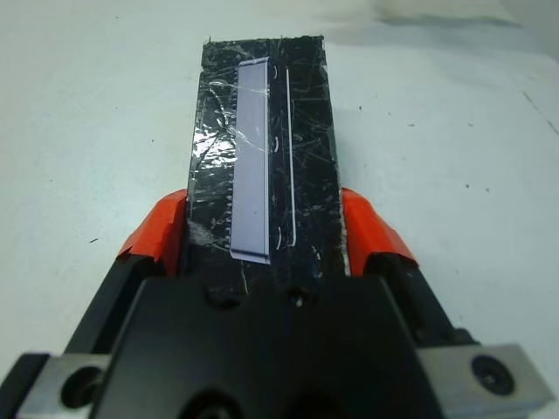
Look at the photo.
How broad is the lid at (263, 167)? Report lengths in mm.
Approximately 60 millimetres.
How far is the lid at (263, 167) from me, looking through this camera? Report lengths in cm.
The depth is 10.7 centimetres.
